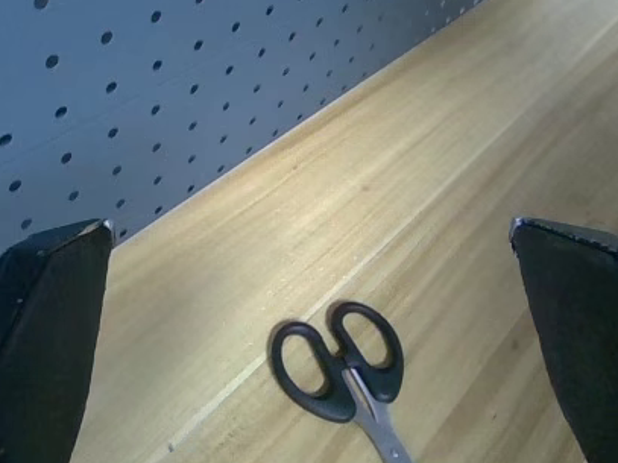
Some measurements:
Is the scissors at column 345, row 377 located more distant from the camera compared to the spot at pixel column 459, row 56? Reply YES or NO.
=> NO
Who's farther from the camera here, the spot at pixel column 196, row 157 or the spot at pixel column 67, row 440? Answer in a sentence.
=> Given the spot at pixel column 196, row 157 and the spot at pixel column 67, row 440, the farther one from the lens is the spot at pixel column 196, row 157.
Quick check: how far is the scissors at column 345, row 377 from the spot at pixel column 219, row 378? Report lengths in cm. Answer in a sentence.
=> Going straight from the scissors at column 345, row 377 to the spot at pixel column 219, row 378 covers 5.9 cm.
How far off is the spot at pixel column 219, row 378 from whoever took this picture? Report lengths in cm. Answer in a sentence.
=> From where the picture was taken, the spot at pixel column 219, row 378 is about 28.4 cm away.
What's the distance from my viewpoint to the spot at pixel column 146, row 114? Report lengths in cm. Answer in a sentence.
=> The camera's distance to the spot at pixel column 146, row 114 comes out to 26.6 cm.
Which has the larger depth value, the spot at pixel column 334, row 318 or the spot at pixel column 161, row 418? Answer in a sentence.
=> Of the spot at pixel column 334, row 318 and the spot at pixel column 161, row 418, the one sitting further away is the spot at pixel column 334, row 318.
